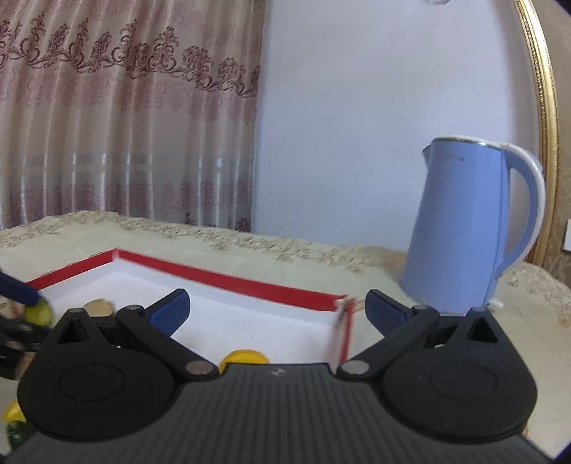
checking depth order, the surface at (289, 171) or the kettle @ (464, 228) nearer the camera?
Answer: kettle @ (464, 228)
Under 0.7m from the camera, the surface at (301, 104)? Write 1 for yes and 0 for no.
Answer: 0
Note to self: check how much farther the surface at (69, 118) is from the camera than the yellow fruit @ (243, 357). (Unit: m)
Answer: 0.519
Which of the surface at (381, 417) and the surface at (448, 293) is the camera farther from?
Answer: surface at (448, 293)
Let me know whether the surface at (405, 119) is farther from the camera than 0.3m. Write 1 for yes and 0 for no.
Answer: 1
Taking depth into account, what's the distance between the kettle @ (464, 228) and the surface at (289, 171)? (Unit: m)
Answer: 0.993
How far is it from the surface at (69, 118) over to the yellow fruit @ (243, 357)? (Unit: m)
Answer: 1.027
